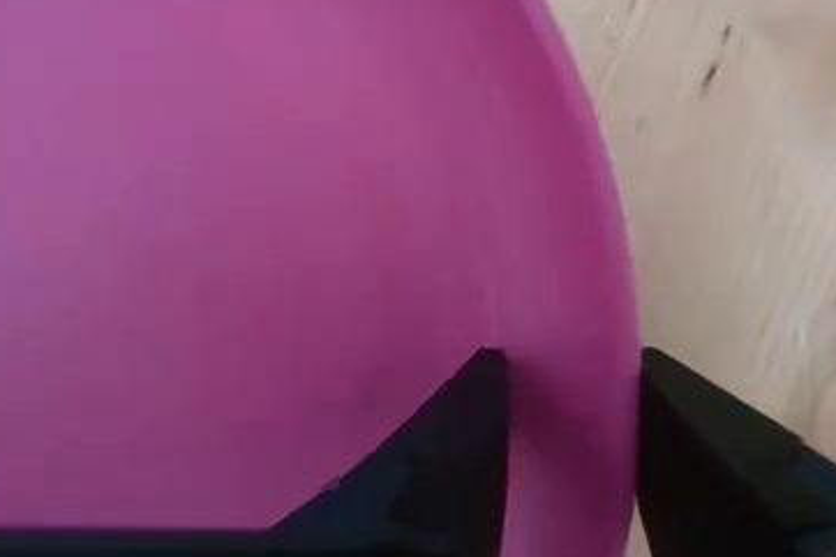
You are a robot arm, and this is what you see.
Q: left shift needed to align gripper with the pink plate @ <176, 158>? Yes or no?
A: Yes.
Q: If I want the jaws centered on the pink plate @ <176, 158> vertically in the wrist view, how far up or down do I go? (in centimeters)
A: 3.2 cm up.
